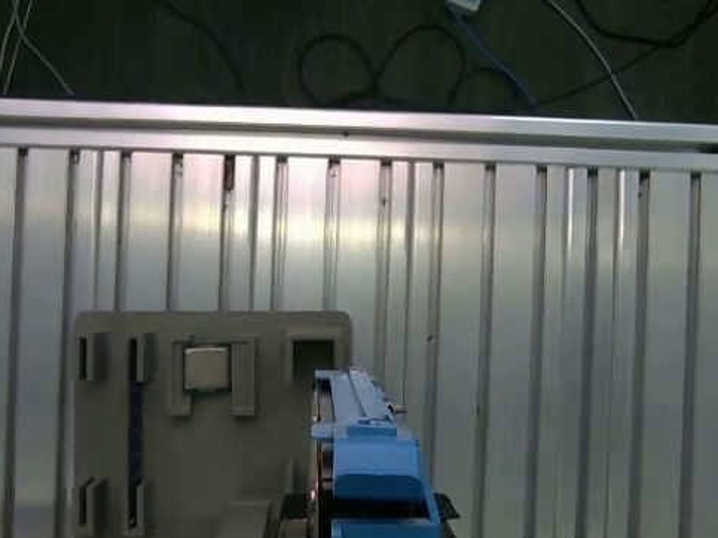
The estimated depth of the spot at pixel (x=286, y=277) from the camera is 0.45 m.
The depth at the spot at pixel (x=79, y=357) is 0.40 m.
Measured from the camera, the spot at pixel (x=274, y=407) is 0.43 m away.
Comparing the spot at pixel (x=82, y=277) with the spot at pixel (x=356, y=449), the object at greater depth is the spot at pixel (x=82, y=277).
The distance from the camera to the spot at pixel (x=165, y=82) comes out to 1.29 m.
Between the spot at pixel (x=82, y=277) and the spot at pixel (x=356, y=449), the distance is 0.38 m.
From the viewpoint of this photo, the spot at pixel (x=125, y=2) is 1.30 m away.
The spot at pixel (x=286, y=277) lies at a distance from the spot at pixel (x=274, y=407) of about 0.10 m.
